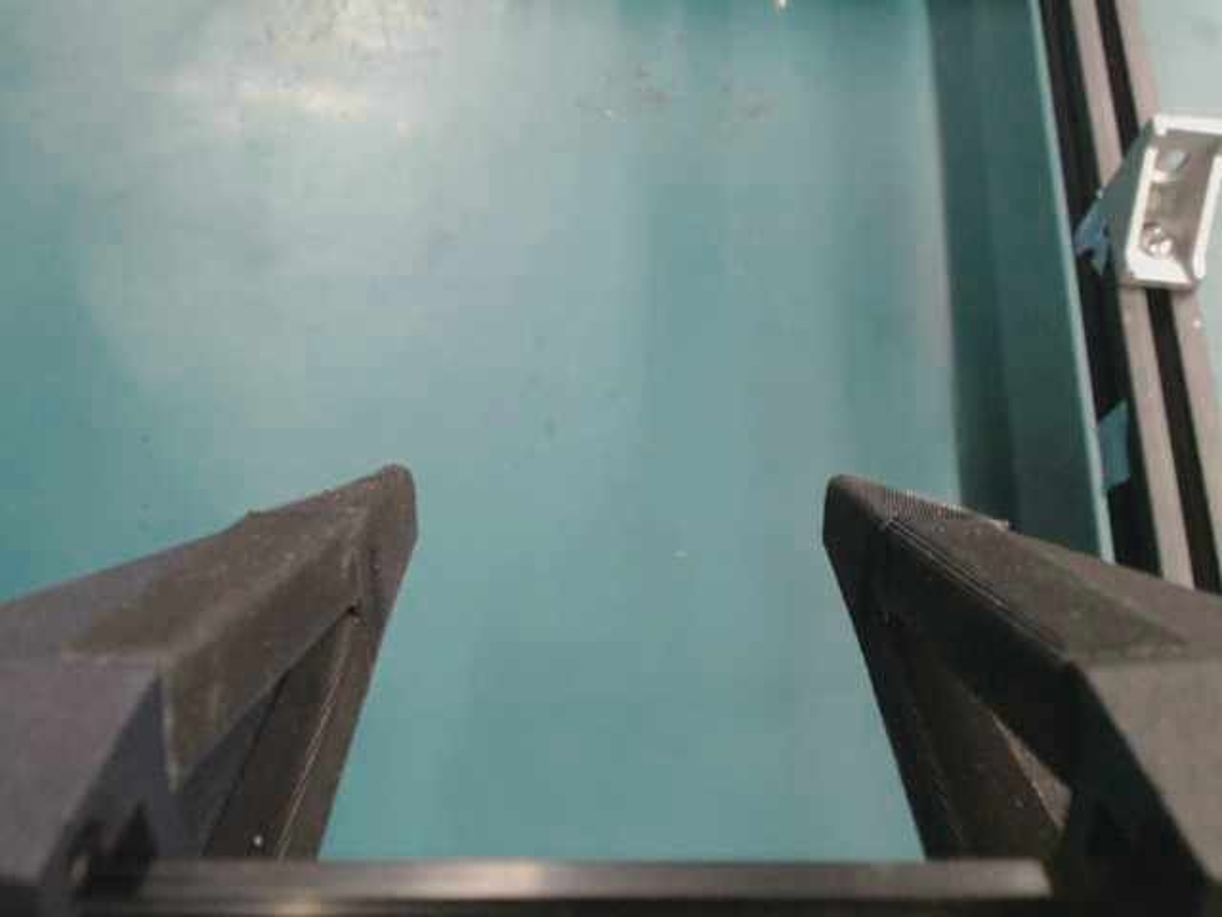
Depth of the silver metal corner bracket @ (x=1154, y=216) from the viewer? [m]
The camera is 0.287 metres from the silver metal corner bracket @ (x=1154, y=216).
